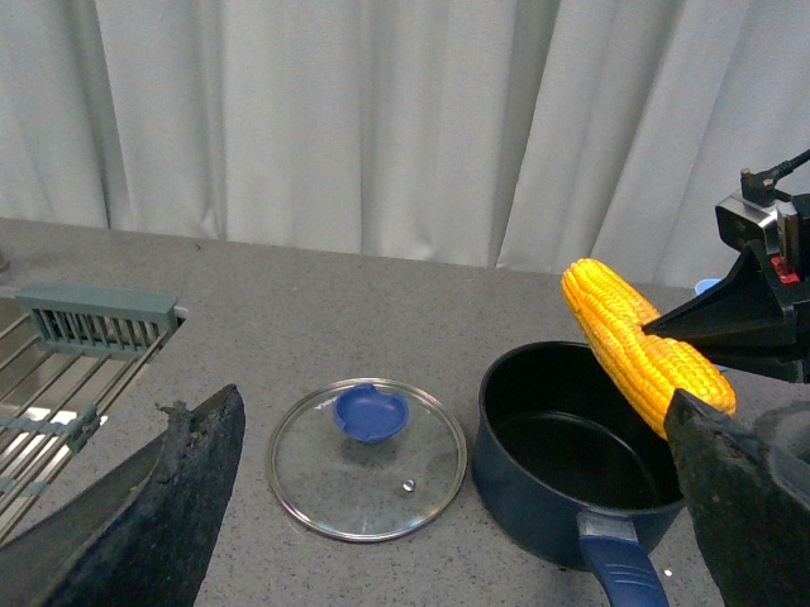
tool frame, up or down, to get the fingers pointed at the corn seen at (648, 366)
You'd move down.
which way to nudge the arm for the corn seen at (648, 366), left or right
Going by the photo, right.
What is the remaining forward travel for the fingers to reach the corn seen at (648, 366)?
About 133 millimeters along the axis.
